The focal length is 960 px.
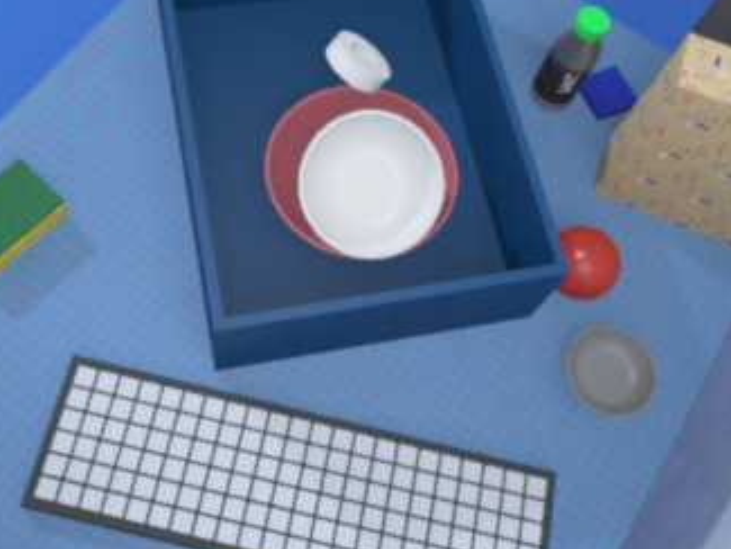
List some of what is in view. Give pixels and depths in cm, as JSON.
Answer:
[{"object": "keyboard", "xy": [298, 493], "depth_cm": 82.8}, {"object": "bottle", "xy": [570, 61], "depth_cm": 93.0}, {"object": "sponge", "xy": [3, 219], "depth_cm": 85.8}]

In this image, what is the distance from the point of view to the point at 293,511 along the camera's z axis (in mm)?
823

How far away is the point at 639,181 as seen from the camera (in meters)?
0.94

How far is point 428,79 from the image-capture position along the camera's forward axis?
100.5cm

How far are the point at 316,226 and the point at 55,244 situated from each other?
249 mm

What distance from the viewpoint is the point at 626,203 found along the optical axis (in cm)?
98.2

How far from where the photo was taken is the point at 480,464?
85.6cm

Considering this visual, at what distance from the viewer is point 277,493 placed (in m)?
0.82

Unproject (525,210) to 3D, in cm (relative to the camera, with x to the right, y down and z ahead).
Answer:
(14.2, -5.8, 86.7)

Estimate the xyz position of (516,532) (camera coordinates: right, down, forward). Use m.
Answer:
(0.125, 0.214, 0.840)

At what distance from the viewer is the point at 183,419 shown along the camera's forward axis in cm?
83.3

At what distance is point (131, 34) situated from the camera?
3.211 feet
